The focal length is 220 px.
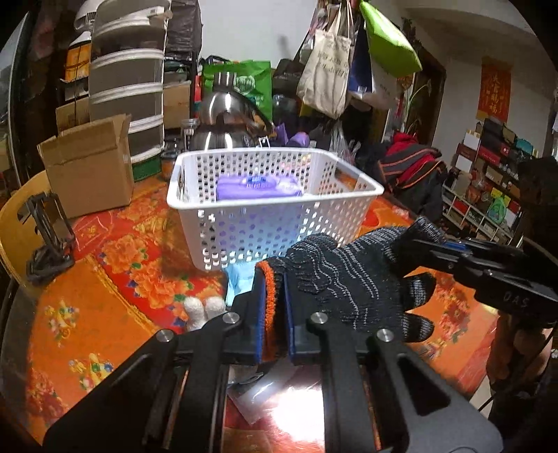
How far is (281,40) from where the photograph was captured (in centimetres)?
110.4

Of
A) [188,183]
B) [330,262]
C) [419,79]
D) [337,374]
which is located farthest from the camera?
[419,79]

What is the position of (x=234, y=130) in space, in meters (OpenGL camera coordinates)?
(-0.088, 0.202, -0.452)

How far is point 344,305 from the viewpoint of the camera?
0.12 metres

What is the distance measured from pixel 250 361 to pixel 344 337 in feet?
0.12

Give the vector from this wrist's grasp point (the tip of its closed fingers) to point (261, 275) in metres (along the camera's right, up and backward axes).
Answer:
(-0.006, 0.004, 0.014)

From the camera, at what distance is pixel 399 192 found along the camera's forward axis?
778 mm

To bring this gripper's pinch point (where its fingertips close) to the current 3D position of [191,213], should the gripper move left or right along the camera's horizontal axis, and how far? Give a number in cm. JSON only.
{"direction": "left", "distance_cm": 8.7}

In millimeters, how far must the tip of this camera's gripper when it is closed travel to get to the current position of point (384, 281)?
79

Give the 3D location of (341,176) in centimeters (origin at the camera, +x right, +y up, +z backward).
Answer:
(13.7, 8.7, -40.6)

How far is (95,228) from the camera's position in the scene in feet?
1.11

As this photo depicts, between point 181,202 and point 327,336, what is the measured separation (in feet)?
0.65

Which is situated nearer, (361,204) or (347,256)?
(347,256)

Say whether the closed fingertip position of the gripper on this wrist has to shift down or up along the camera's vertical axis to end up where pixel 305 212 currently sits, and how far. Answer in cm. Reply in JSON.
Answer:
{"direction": "up", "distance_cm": 4.4}

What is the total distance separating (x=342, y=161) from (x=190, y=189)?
0.977 ft

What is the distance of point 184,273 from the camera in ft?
0.95

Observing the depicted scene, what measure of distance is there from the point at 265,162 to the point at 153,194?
0.29 meters

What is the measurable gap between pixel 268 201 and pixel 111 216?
1.249 feet

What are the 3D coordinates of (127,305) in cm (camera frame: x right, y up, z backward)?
(-19.7, -11.6, -22.4)

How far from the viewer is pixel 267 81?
39.31 inches

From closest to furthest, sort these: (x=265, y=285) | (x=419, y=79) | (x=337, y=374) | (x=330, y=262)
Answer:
1. (x=337, y=374)
2. (x=265, y=285)
3. (x=330, y=262)
4. (x=419, y=79)

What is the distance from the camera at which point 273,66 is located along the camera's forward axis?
3.945 ft

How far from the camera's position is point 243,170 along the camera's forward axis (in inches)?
16.53

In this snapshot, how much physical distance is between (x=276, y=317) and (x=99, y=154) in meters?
0.46

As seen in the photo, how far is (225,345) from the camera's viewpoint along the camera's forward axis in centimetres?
6.8

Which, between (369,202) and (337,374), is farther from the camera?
(369,202)

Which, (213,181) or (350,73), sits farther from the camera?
(350,73)
